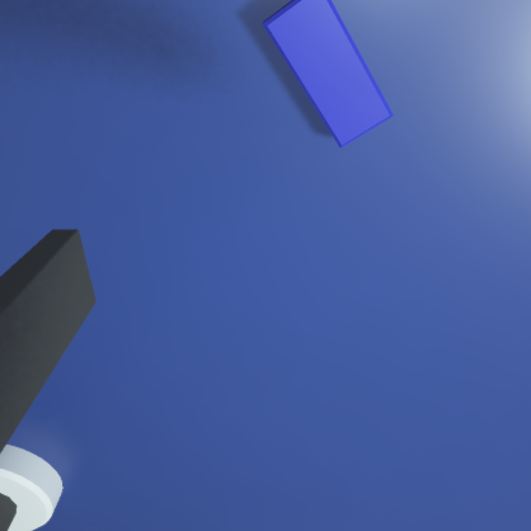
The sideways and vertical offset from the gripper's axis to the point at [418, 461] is 8.3 centimeters right and 24.9 centimeters down.
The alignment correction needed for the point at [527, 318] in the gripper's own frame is 12.6 centimeters right and 11.2 centimeters down.
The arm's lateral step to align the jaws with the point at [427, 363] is 7.4 centimeters right.
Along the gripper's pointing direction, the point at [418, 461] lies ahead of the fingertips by 13.4 centimeters.
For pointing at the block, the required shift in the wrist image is up.
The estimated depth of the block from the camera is 17.8 centimeters.
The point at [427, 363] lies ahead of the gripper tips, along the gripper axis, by 12.9 centimeters.
